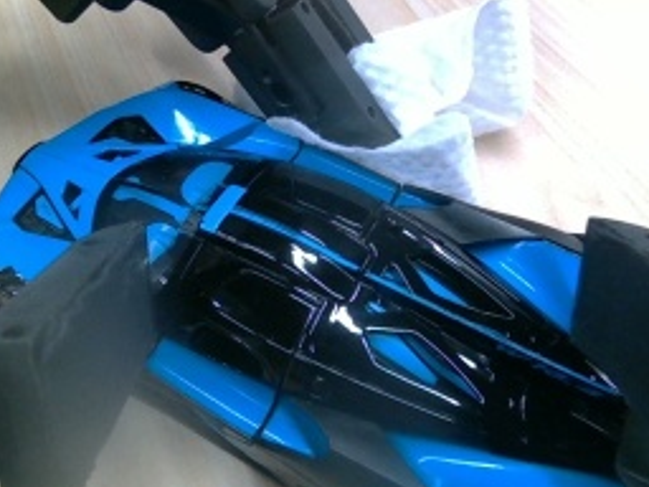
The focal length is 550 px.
- Looking at this photo, what's the depth of the wipe seen at <437, 82> (millimeters)?
- About 145 mm
- distance from the wipe seen at <437, 82> to the car seen at <310, 298> (millimeters)?
- About 79 mm
- Need depth of the car seen at <310, 298> from the camera. (in millimeters)
- About 95 mm
- which is nearer, pixel <62, 483> or pixel <617, 82>
- Pixel <62, 483>
- How far back from the lens is pixel <619, 39> (millimeters)?
- About 187 mm
- Find the depth of pixel <102, 69>. (in millimeters)
- About 175 mm
- Out of pixel <257, 216> and pixel <449, 34>, which one is the farther away?
- Pixel <449, 34>
